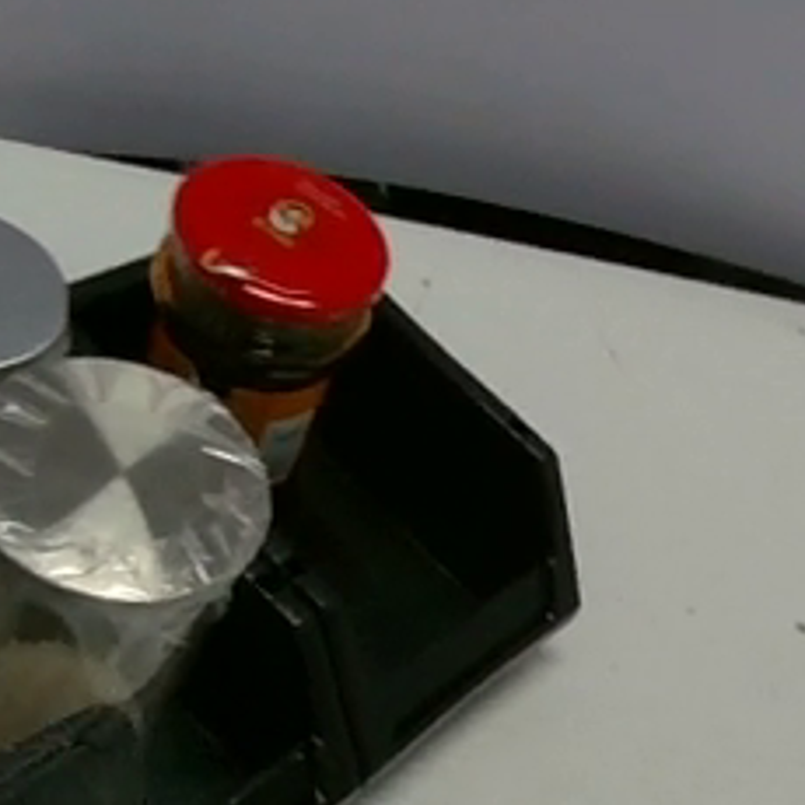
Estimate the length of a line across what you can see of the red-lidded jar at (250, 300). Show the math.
Actual span ≈ 5.9 cm
Opposite edges: (160, 252), (345, 352)
Apparent span = √((345 − 160)² + (352 − 252)²) = 210 px
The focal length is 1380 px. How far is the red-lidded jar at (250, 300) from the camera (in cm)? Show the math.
Distance = focal length × actual span / apparent span = 1380 × 5.9 / 210 = 38.8 cm
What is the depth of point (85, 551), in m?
0.293
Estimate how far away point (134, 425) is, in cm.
31.5
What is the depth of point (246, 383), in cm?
41.0
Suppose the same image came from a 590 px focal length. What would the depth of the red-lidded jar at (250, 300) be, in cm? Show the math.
Distance = focal length × actual span / apparent span = 590 × 5.9 / 210 = 16.6 cm
